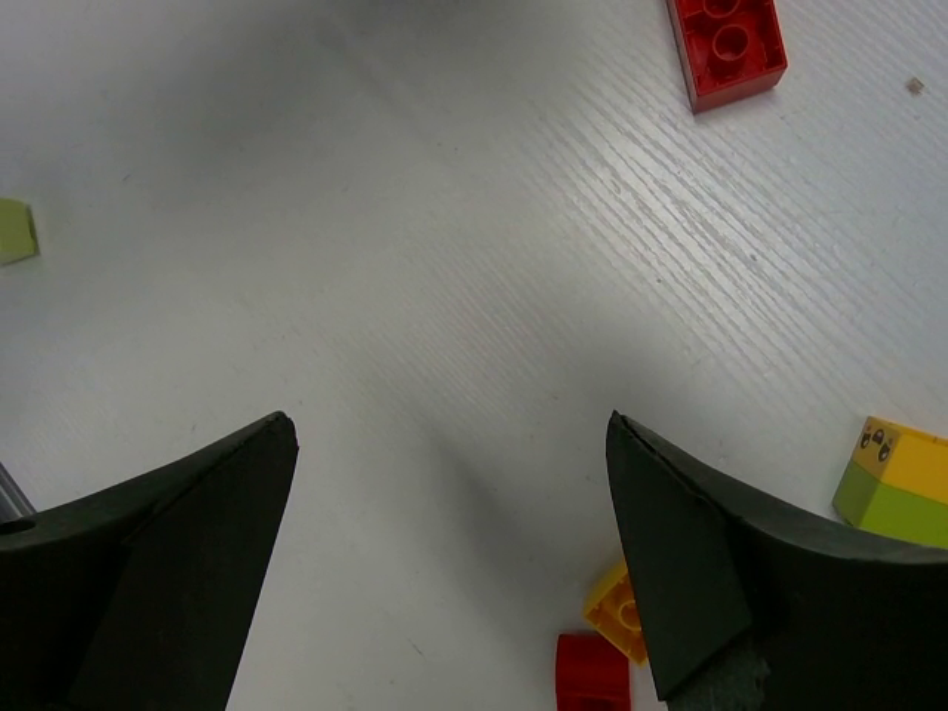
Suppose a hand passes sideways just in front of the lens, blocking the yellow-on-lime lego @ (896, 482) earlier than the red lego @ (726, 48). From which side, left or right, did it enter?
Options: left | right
right
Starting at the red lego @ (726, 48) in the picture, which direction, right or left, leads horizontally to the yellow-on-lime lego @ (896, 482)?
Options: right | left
right
